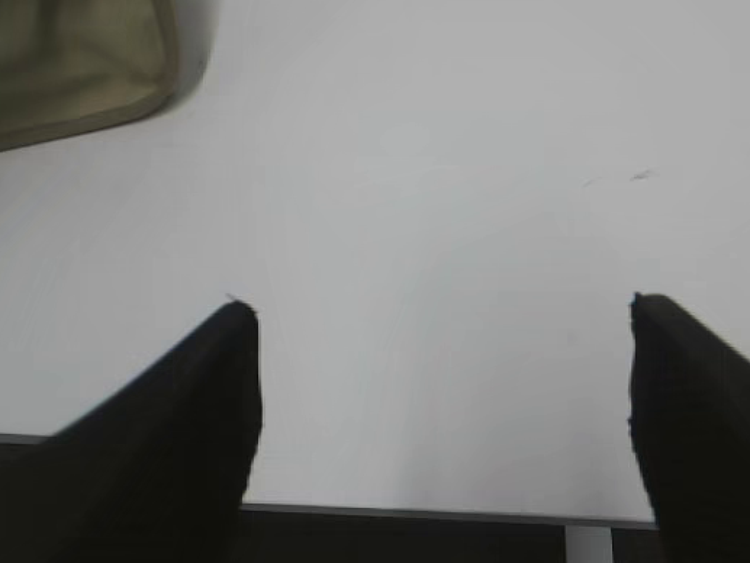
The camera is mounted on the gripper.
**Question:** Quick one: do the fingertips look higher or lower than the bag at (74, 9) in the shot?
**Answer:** lower

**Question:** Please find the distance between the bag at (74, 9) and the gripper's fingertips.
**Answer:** ~15.8 inches

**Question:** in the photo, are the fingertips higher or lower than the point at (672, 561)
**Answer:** higher

